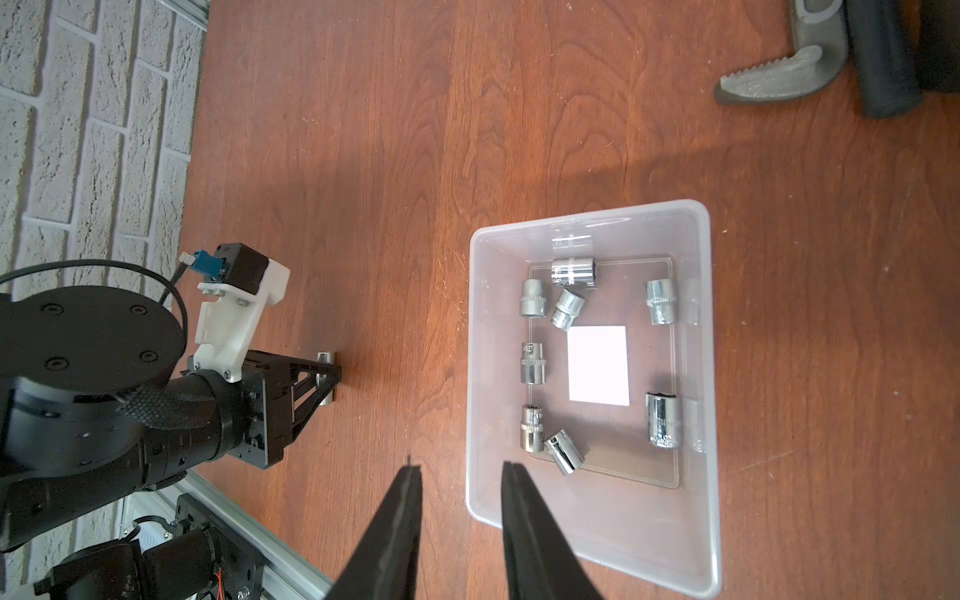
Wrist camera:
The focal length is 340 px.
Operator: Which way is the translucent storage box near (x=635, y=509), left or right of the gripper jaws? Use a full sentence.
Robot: From the hand's current position, the translucent storage box near (x=635, y=509) is to the right.
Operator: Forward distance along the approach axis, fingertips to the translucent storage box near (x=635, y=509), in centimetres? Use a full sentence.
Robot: Counting only the direction the gripper points, the translucent storage box near (x=635, y=509) is ahead of the jaw tips by 6.1 centimetres.
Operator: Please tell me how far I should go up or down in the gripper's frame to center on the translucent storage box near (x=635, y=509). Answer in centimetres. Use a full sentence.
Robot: For the arm to point straight at the translucent storage box near (x=635, y=509), its up/down shift in the gripper's own frame is 10.3 centimetres down.
